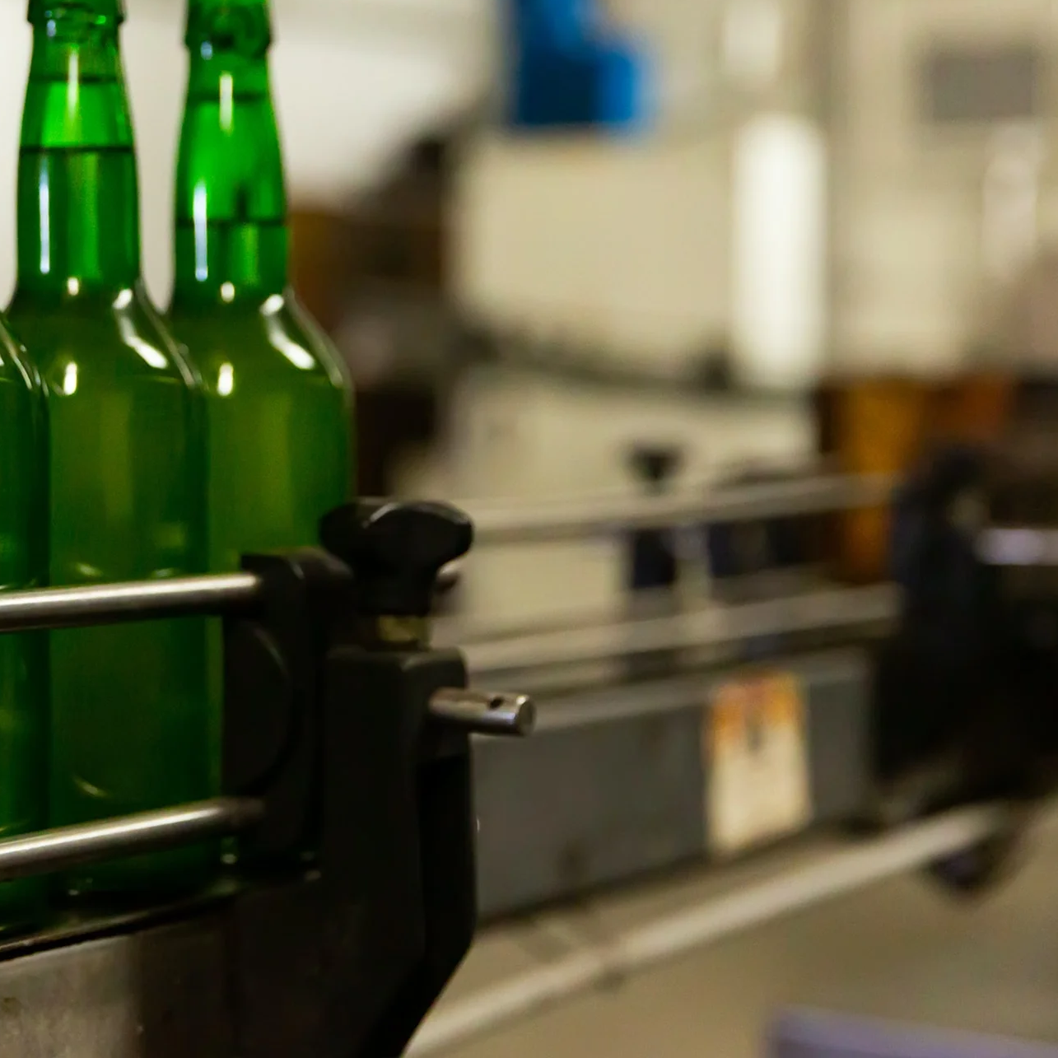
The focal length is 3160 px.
The camera is separated from the metal guide rod located at (688, 629) by 5.1 ft.
